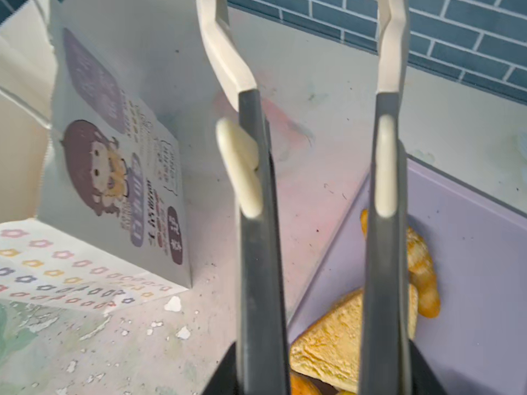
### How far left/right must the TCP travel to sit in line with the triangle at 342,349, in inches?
The lateral move that lines the hand up with the triangle at 342,349 is 1.1 in to the right.

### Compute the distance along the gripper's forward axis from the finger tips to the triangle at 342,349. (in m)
Along where the gripper points, the separation between its tips and the triangle at 342,349 is 0.188 m.

